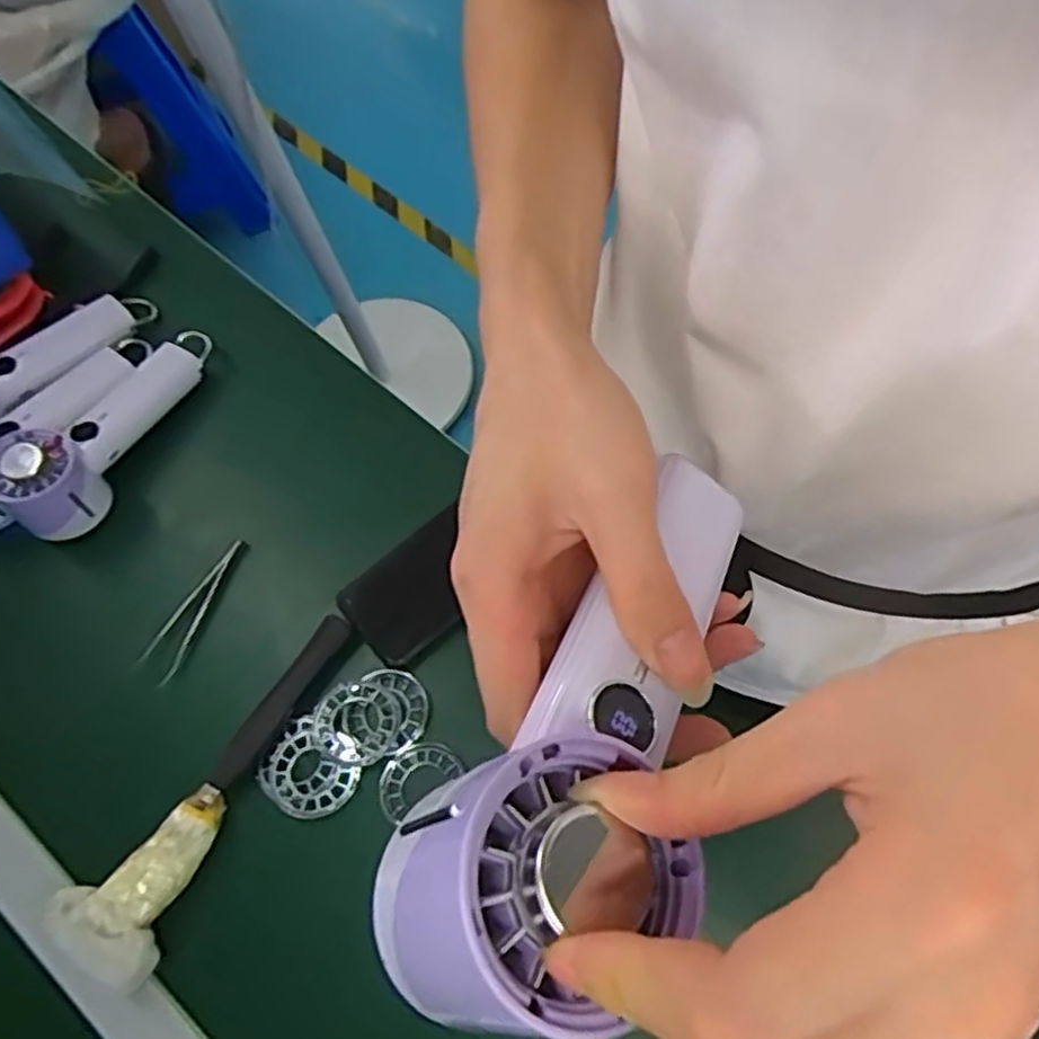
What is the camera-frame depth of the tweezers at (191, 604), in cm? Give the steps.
Edges: (236, 541), (144, 664)
Actual span parallel to the image plane ~ 11.5 cm
Span in pixels = sqrt((236 - 144)**2 + (664 - 541)**2) = 154 px
Focal length ~ 790 px
Depth = focal length * actual span / span in pixels = 790 * 11.5 / 154 = 59.0 cm
